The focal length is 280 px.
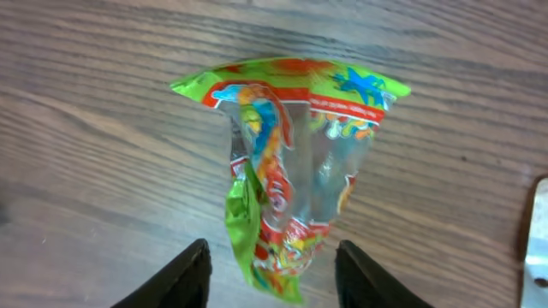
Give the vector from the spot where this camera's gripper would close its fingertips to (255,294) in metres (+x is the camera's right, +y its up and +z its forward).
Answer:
(-0.013, -0.085, 0.139)

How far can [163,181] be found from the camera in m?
0.21

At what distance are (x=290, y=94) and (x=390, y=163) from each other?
10.1 centimetres

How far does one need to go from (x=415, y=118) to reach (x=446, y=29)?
58mm

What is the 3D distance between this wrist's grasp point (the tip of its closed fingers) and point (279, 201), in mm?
58

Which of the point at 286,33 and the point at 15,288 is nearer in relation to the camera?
the point at 286,33

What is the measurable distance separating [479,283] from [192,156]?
0.25 metres

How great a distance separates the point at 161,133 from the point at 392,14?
0.17m

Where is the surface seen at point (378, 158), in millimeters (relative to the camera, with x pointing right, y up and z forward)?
(77, -4, 199)

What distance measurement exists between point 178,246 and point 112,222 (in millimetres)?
55

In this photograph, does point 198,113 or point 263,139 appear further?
point 198,113

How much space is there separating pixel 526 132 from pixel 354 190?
124 millimetres

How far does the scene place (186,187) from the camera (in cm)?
20.8

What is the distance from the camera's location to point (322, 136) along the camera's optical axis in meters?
0.15

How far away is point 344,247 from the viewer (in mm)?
86

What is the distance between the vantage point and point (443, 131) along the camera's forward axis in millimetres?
193

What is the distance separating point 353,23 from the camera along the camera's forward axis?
176 millimetres

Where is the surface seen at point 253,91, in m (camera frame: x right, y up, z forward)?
(-0.009, 0.033, 0.149)

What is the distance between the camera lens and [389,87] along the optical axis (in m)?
0.17

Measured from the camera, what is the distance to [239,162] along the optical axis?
7.44 inches

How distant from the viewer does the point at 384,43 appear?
179mm

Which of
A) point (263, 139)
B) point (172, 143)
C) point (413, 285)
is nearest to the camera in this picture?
point (263, 139)

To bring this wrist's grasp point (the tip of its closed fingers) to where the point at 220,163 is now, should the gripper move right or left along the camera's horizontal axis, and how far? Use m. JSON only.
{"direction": "left", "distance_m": 0.037}

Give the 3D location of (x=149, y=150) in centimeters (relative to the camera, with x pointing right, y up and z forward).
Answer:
(-8.9, 0.2, 20.1)

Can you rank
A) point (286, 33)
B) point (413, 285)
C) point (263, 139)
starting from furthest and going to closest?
1. point (413, 285)
2. point (286, 33)
3. point (263, 139)

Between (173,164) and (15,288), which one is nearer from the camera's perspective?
(173,164)

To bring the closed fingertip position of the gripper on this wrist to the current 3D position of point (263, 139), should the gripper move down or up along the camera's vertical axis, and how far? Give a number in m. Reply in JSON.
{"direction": "up", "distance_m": 0.042}
